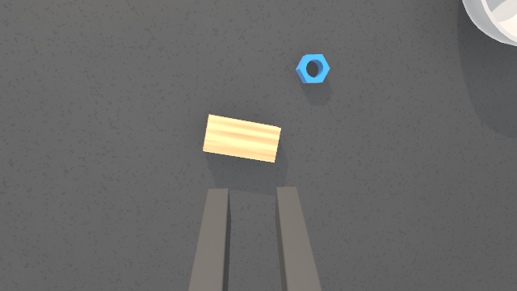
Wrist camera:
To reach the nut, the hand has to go right.
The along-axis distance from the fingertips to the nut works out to 14 centimeters.
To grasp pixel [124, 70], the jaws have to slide left.
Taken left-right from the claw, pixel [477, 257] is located 19 centimeters to the right.
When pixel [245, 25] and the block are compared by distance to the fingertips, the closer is the block.
